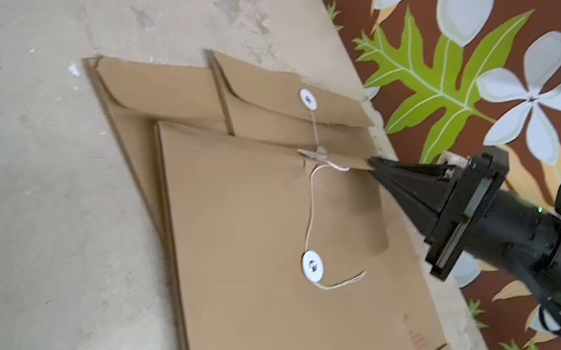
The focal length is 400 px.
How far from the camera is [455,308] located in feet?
1.641

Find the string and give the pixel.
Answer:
[312, 211]

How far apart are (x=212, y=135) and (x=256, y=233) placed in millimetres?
80

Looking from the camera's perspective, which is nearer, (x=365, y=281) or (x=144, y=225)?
(x=144, y=225)

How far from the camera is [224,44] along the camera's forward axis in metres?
0.397

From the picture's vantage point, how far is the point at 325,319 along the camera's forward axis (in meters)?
0.321

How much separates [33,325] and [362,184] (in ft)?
1.098

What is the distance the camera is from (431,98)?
60.8 cm

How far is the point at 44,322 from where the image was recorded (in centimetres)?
19.7

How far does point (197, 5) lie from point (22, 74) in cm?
18.7

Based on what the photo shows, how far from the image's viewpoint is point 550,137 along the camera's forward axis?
51.1cm

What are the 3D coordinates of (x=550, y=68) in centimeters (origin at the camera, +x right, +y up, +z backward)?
(34.5, 12.4, -50.5)

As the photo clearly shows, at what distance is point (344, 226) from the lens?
39.4 centimetres

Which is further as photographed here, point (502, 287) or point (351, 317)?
point (502, 287)

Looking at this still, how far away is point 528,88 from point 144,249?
0.515 m

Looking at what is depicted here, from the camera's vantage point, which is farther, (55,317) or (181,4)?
(181,4)

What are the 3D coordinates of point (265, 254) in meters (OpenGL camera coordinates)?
(-0.010, -0.058, -0.309)

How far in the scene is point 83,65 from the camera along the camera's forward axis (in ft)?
0.916

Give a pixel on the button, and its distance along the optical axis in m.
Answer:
(313, 265), 0.340 m
